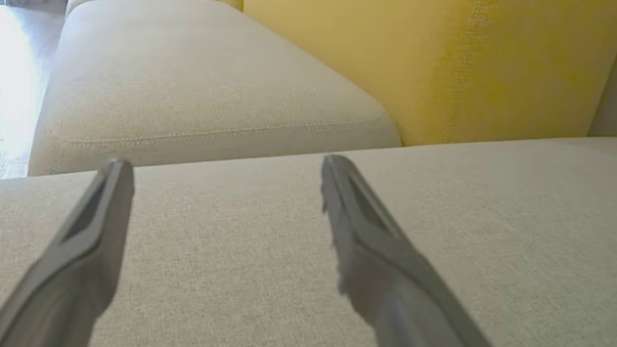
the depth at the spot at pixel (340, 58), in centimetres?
Approx. 100.7 centimetres

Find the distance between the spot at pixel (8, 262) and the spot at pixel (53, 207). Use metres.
Approx. 0.080 metres

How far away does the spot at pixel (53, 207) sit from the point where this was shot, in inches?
Approx. 15.2 inches

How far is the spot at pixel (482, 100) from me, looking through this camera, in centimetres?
Approx. 75.8 centimetres

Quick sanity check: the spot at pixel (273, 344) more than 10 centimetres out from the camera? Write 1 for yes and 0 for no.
1

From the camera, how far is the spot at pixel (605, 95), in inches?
Approx. 34.1 inches

